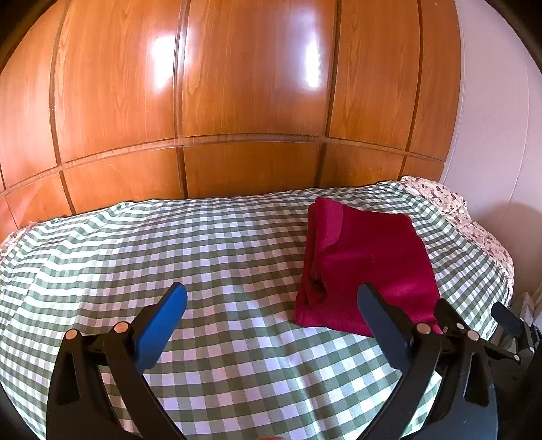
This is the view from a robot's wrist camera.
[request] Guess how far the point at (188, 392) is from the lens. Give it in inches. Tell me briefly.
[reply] The point at (188, 392) is at a depth of 5.7 in.
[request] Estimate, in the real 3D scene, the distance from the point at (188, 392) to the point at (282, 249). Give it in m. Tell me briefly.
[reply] Between the point at (188, 392) and the point at (282, 249), the distance is 0.254 m.
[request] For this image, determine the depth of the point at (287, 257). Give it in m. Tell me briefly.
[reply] The point at (287, 257) is at a depth of 0.325 m.
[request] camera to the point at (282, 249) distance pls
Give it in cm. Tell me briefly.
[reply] The range from the camera to the point at (282, 249) is 33.8 cm.
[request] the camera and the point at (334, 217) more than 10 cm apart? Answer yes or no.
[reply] Yes.
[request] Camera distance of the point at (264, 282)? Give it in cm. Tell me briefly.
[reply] From the viewpoint of this photo, the point at (264, 282) is 28.1 cm away.
